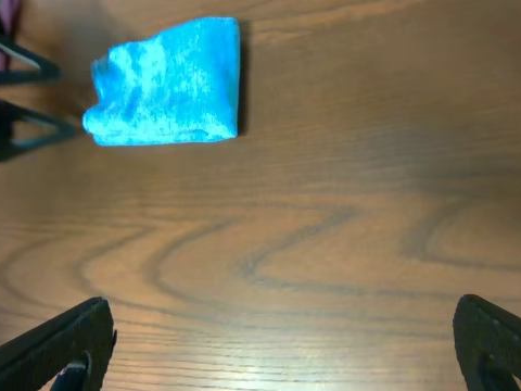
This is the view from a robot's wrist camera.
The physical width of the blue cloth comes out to 10.9 centimeters.
